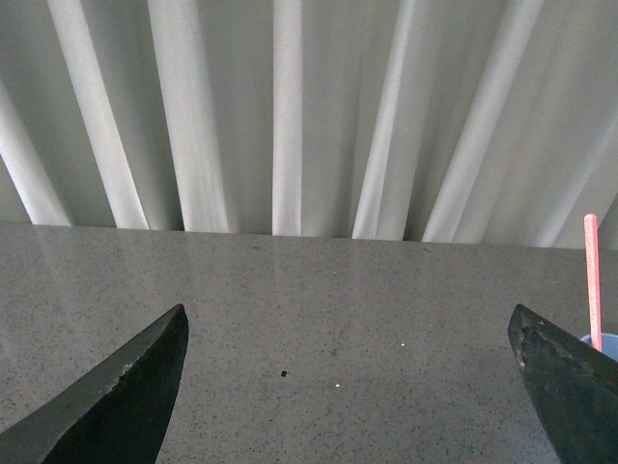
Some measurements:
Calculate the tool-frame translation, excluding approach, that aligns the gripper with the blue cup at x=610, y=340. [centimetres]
Right: 26.0 cm, down: 17.9 cm

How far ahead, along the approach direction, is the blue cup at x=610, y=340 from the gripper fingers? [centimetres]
17.0 cm

